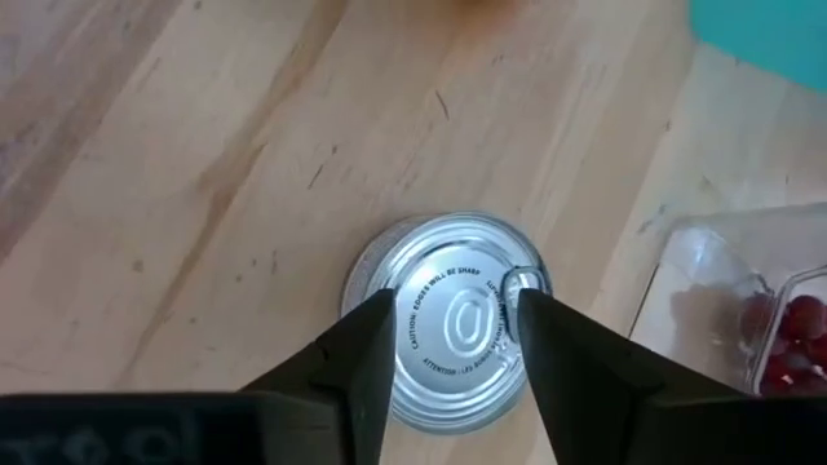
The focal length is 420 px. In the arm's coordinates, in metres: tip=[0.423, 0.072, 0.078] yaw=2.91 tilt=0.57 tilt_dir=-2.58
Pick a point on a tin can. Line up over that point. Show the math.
Tin can: pixel (458, 262)
Spot straight below the gripper: (404, 292)
Gap right in the picture: about 0.019 m
Gap up in the picture: about 0.010 m
Picture right, in the arm's axes = (cos(yaw), sin(yaw)) = (cos(2.91), sin(2.91)) = (-0.973, 0.230)
Picture up, in the arm's axes = (-sin(yaw), cos(yaw)) = (-0.230, -0.973)
Move = gap right * picture right + gap up * picture up = 0.019 * (-0.973, 0.230) + 0.010 * (-0.230, -0.973) = (-0.021, -0.005) m
Goal = tip + move = (0.423, 0.072) + (-0.021, -0.005) = (0.402, 0.067) m
Length of the move = sqrt((-0.021)^2 + (-0.005)^2) = 0.022 m
Lined up before moving (within 0.02 m)? 0.022 >= 0.02, so no
